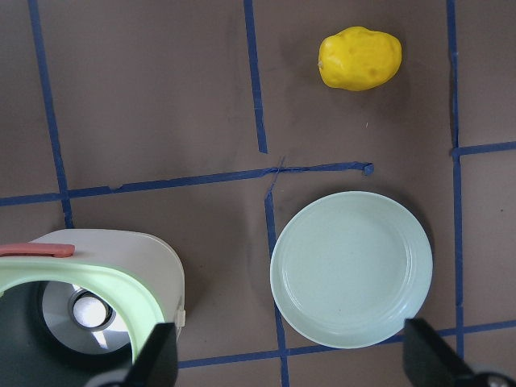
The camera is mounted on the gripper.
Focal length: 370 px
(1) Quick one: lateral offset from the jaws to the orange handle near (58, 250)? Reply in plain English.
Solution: Relative to the jaws, the side-to-side position of the orange handle near (58, 250) is 184 mm to the left.
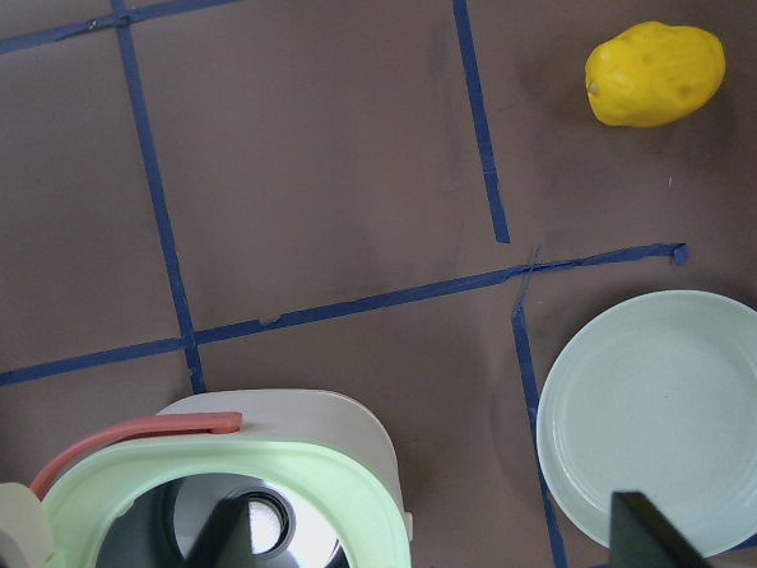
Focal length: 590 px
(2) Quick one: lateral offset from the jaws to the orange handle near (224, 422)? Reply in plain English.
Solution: Relative to the jaws, the side-to-side position of the orange handle near (224, 422) is 94 mm to the left.
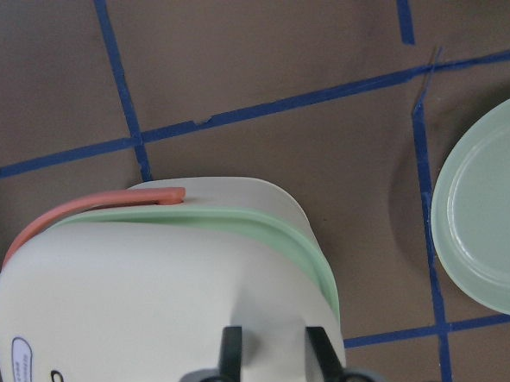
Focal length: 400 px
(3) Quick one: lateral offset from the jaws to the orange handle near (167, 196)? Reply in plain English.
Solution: Relative to the jaws, the side-to-side position of the orange handle near (167, 196) is 55 mm to the left.
